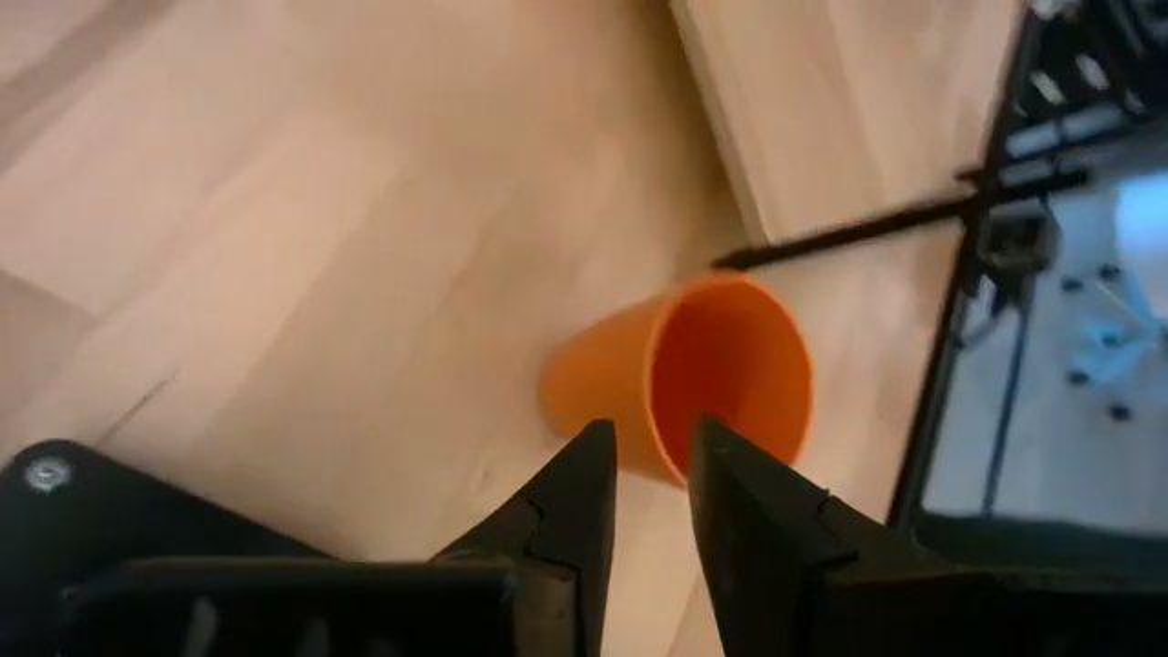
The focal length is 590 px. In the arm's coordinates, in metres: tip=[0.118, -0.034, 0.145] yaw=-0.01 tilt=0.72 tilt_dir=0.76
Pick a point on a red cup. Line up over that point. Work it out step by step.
Red cup: pixel (703, 373)
Spot straight below the gripper: (422, 424)
Offset right in the picture ≈ 0.094 m
Offset up in the picture ≈ 0.020 m
Picture right, in the arm's axes = (cos(yaw), sin(yaw)) = (cos(-0.01), sin(-0.01)) = (1.000, -0.010)
Picture up, in the arm's axes = (-sin(yaw), cos(yaw)) = (0.010, 1.000)
Move = offset right · picture right + offset up · picture up = 0.094 · (1.000, -0.010) + 0.020 · (0.010, 1.000) = (0.094, 0.019) m
New position = tip + move = (0.118, -0.034) + (0.094, 0.019) = (0.212, -0.015) m
Length of the move = √(0.094² + 0.019²) = 0.096 m
Lined up before moving (within 0.02 m)? 0.096 ≥ 0.02, so no
